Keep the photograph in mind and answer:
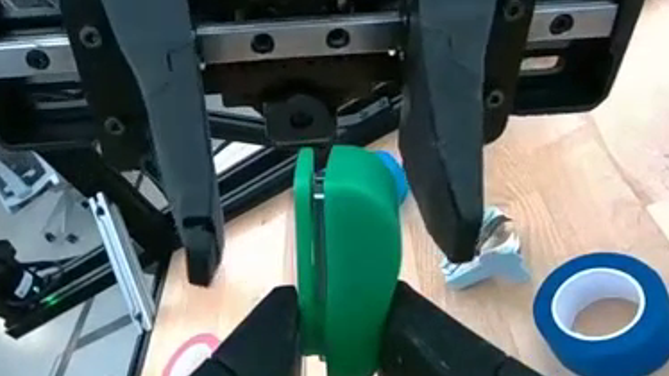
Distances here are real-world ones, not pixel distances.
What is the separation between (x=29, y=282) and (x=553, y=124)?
63.6cm

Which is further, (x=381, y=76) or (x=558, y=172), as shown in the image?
(x=558, y=172)

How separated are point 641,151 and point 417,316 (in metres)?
0.342

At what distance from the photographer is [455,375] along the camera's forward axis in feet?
0.232

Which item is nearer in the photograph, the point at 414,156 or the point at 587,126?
the point at 414,156

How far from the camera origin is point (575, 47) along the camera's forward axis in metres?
0.179

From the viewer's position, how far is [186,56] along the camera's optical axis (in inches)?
4.87

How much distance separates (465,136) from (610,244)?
0.890 ft

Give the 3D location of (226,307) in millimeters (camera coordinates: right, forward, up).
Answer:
(-98, 511, -107)

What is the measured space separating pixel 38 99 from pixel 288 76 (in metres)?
0.076

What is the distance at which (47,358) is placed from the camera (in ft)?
8.304

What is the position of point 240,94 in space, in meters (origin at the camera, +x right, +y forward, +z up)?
(-0.028, 0.171, 0.028)

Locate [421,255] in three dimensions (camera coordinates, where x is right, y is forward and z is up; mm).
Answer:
(61, 422, -48)

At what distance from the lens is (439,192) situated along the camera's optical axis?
10.9cm

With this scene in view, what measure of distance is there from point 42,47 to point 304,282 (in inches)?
4.17

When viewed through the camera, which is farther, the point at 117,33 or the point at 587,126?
the point at 587,126

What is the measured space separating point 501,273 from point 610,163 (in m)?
0.103

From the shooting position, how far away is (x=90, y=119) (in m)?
0.171

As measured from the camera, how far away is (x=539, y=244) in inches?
14.63

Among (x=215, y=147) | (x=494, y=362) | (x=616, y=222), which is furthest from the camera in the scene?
(x=215, y=147)

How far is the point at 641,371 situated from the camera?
280 millimetres

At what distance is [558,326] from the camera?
296 mm

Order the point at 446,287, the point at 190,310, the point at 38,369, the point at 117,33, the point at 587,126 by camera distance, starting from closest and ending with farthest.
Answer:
the point at 117,33
the point at 446,287
the point at 587,126
the point at 190,310
the point at 38,369
